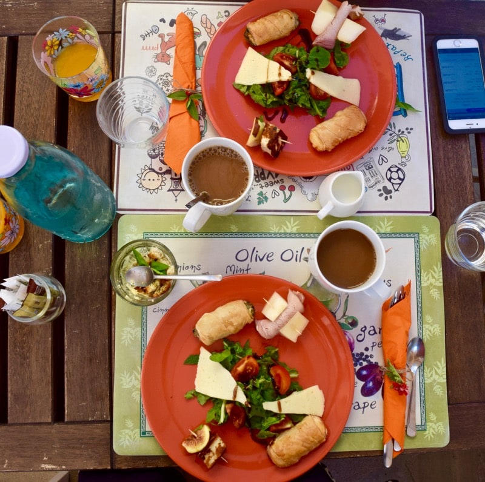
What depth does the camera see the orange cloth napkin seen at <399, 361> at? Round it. 72 cm.
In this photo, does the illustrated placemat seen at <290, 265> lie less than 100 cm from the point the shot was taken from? yep
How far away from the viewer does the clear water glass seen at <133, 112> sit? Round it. I'd say 76 cm.
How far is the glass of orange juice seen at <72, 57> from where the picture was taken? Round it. Around 73 cm.
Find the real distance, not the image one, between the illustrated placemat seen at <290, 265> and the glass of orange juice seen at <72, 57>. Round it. Close to 37 cm.
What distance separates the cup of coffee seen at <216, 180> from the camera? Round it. Approximately 71 cm.
